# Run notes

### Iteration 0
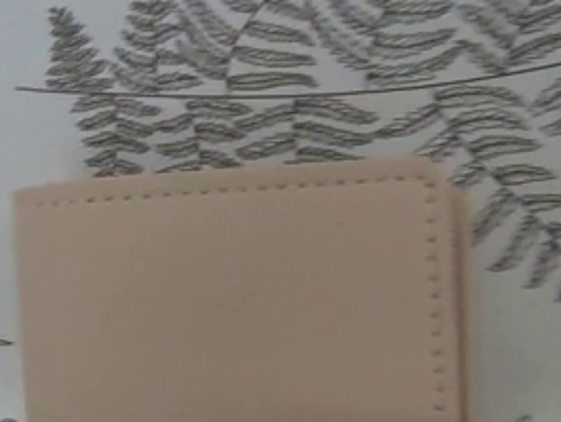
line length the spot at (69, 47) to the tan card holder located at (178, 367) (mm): 68

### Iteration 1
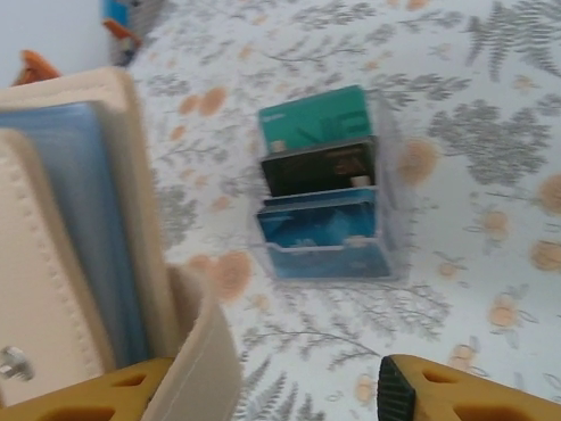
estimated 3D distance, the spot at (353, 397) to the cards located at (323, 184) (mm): 140
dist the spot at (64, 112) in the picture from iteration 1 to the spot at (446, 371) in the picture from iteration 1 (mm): 84

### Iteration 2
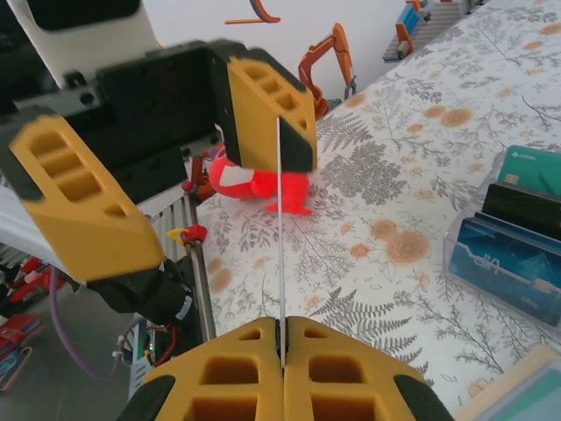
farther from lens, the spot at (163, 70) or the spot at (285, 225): spot at (285, 225)

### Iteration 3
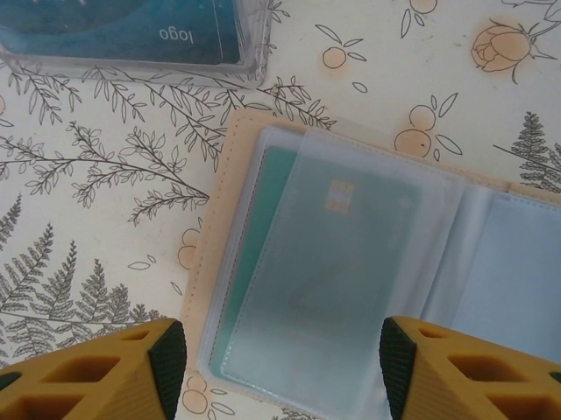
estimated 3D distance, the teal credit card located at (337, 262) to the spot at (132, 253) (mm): 83
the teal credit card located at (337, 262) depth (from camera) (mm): 122
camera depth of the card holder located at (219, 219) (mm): 129
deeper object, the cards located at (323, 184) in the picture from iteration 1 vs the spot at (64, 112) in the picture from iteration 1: cards located at (323, 184) in the picture from iteration 1
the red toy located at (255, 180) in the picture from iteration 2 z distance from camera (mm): 536
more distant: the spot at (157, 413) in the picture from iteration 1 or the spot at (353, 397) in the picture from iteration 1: spot at (353, 397) in the picture from iteration 1
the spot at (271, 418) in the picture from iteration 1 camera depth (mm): 309
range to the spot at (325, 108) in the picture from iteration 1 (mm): 311
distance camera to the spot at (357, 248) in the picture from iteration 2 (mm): 416
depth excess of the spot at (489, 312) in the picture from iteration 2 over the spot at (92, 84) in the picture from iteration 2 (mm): 140
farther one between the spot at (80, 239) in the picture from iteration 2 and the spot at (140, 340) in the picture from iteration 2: spot at (140, 340) in the picture from iteration 2
